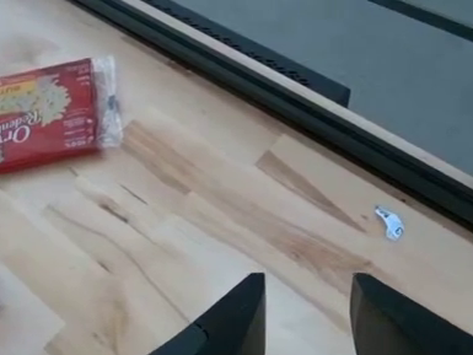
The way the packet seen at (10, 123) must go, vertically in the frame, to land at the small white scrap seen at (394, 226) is down.
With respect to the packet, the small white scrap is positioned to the right in the frame.
